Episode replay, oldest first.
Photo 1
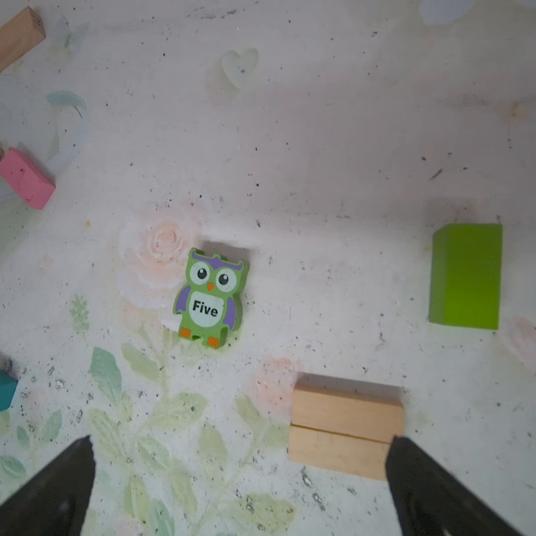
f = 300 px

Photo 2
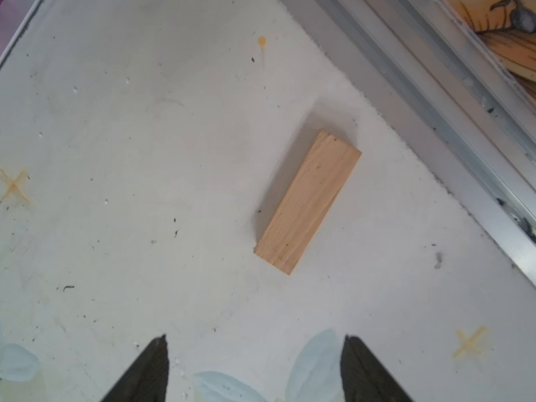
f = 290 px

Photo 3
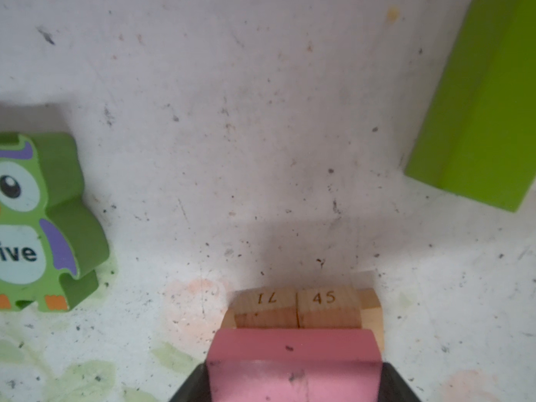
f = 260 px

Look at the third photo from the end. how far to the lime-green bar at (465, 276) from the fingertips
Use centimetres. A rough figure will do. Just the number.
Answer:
17
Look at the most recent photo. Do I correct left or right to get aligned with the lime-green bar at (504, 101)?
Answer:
right
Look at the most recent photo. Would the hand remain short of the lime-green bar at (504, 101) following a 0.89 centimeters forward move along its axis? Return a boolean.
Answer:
True
